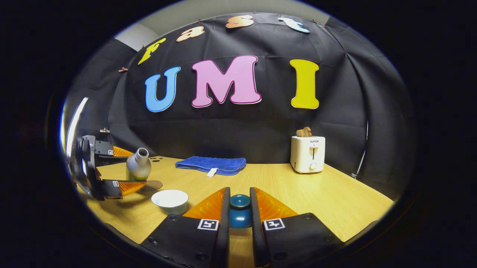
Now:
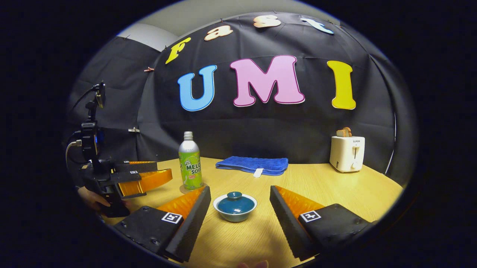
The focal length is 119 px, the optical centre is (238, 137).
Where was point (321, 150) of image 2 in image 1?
[281, 150]
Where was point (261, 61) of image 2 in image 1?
[222, 62]
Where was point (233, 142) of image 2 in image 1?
[192, 143]
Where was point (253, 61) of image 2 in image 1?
[214, 63]
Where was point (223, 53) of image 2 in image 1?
[189, 54]
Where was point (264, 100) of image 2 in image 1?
[221, 101]
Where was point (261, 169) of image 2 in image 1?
[216, 169]
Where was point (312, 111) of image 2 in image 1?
[270, 111]
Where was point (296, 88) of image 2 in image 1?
[253, 88]
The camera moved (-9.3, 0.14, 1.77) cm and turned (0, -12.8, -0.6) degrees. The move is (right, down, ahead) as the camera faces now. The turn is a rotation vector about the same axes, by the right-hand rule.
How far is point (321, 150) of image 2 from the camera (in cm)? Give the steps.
Same point in image 1: (281, 150)
Lens distortion: too large to triangulate
Depth ≈ 54.6 cm
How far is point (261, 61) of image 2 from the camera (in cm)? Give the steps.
Same point in image 1: (222, 62)
Lens distortion: too large to triangulate
Depth ≈ 54.5 cm
